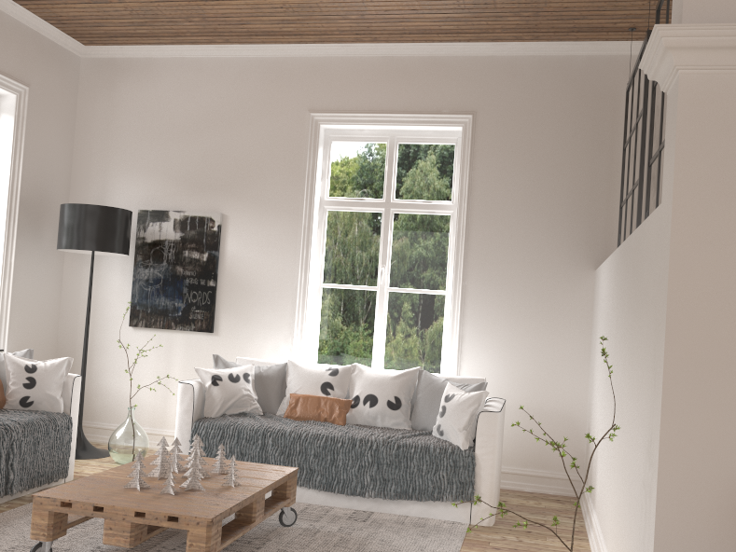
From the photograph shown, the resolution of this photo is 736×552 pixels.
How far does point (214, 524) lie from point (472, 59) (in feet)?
13.0

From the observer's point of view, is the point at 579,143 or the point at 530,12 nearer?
the point at 530,12

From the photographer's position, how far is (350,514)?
4615 millimetres

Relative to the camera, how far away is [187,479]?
380 centimetres

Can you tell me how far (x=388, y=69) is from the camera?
6055 millimetres

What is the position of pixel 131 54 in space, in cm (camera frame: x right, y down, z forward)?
(-186, -174, 646)

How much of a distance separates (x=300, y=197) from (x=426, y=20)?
156 centimetres

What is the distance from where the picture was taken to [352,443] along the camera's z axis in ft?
15.6

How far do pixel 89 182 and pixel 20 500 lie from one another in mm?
2891

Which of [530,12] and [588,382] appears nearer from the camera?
[530,12]

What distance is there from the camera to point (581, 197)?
573cm

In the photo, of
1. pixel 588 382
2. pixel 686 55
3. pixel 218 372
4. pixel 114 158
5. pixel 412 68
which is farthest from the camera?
pixel 114 158

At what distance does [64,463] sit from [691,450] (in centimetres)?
371

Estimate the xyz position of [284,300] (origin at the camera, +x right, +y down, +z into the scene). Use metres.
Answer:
(-0.61, 0.18, 6.10)

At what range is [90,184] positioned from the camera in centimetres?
648

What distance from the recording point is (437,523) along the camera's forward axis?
4.56 m

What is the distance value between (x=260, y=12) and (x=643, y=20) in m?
2.47

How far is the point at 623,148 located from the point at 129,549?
12.6 ft

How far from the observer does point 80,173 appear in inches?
256

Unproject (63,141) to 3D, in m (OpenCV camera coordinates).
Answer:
(-2.37, -1.05, 6.40)

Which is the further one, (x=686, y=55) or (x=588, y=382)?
(x=588, y=382)

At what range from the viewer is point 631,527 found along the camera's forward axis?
289 centimetres

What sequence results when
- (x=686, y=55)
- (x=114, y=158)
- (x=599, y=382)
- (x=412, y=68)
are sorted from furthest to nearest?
(x=114, y=158), (x=412, y=68), (x=599, y=382), (x=686, y=55)
